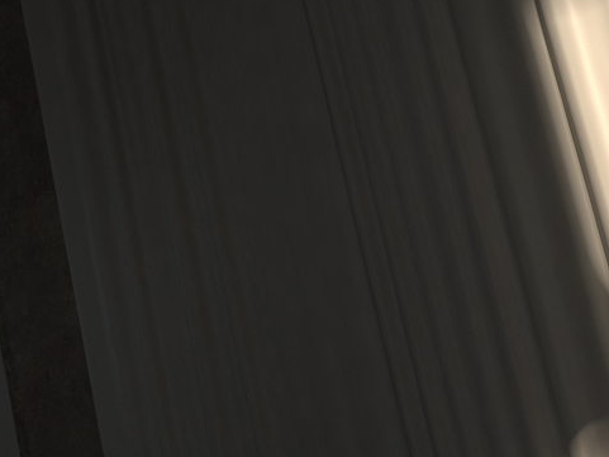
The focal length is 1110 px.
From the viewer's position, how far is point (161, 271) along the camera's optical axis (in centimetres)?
837

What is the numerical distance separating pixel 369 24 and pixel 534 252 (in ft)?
6.50

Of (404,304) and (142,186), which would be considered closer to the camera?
(404,304)

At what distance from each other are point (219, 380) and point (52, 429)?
1.84m

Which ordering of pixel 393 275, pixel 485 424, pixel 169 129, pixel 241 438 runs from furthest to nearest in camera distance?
pixel 169 129, pixel 241 438, pixel 393 275, pixel 485 424

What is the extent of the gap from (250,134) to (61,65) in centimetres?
198

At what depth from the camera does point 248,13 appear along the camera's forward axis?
8208 mm

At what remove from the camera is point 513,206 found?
6945mm

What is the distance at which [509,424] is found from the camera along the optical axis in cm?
684

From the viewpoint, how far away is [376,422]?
730cm

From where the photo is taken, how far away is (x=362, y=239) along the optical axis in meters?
7.45

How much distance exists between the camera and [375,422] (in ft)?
24.0

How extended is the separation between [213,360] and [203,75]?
2.11m

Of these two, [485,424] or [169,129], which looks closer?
[485,424]

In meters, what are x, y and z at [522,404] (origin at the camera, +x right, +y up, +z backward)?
(1.34, -1.08, -6.75)

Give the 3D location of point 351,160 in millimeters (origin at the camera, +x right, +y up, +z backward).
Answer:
(316, 453, -7597)

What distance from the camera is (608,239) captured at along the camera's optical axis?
661cm

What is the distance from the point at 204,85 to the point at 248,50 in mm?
466

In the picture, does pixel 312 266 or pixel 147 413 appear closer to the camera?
pixel 312 266

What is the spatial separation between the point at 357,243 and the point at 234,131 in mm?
1322

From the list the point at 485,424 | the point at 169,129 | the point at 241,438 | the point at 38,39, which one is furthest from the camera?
the point at 38,39

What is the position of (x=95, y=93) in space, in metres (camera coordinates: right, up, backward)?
(-1.64, 1.05, -8.92)

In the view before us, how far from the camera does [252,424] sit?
25.7ft
